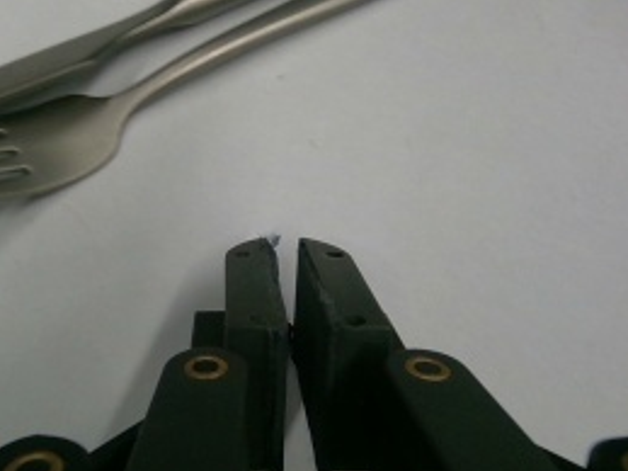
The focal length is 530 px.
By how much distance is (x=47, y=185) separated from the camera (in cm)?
11.2

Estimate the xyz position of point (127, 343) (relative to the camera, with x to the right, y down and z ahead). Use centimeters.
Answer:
(-3.9, 2.2, 10.4)

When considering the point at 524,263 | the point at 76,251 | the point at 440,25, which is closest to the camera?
the point at 76,251

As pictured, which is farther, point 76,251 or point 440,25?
point 440,25

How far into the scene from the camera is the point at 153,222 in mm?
116

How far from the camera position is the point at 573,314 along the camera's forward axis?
0.128 m

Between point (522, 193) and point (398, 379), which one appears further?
point (522, 193)

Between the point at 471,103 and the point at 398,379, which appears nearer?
the point at 398,379

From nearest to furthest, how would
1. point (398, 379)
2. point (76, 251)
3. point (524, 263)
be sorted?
point (398, 379)
point (76, 251)
point (524, 263)

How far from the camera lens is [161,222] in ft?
0.381

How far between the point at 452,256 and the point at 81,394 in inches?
3.43

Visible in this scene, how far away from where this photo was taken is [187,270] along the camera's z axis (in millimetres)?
113

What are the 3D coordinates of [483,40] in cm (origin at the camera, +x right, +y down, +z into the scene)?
(4.7, -5.5, 15.9)

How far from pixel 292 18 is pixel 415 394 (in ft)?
0.369

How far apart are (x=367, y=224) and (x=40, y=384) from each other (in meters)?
0.080

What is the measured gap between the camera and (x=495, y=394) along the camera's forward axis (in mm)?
116

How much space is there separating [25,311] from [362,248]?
0.075 metres

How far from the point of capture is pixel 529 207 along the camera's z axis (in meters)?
0.138

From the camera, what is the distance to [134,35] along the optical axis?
0.429 ft

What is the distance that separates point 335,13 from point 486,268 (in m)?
0.080

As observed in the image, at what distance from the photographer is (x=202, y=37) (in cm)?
13.7

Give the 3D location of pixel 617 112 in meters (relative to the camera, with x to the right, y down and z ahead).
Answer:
(0.081, -0.033, 0.156)

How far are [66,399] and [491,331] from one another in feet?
0.299
